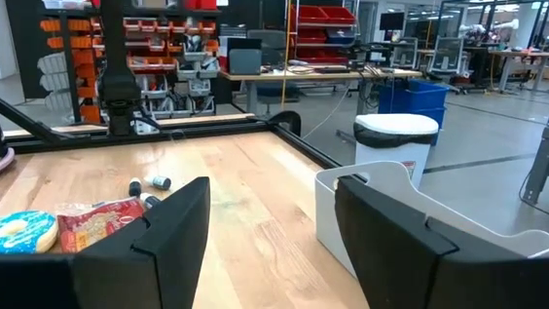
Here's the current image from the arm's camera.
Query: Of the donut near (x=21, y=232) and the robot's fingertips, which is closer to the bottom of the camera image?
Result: The donut near (x=21, y=232) is closer to the bottom edge than the robot's fingertips.
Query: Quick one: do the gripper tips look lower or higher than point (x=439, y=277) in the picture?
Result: In the picture, the gripper tips appear higher than point (x=439, y=277).
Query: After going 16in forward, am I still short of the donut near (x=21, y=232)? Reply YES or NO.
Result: NO.
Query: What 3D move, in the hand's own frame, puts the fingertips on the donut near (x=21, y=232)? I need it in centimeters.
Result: Move the gripper 26cm to the left, 17cm down and 19cm forward.
